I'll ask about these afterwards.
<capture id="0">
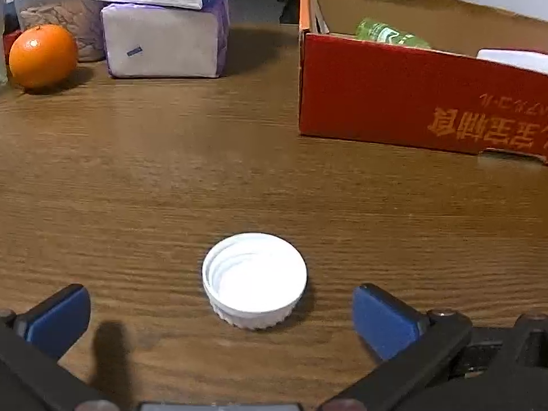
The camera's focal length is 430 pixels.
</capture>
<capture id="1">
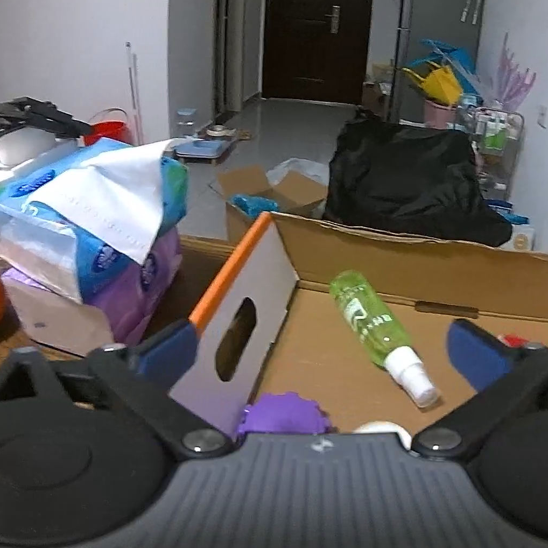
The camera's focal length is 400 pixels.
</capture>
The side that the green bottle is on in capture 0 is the right.
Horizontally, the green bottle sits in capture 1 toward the right.
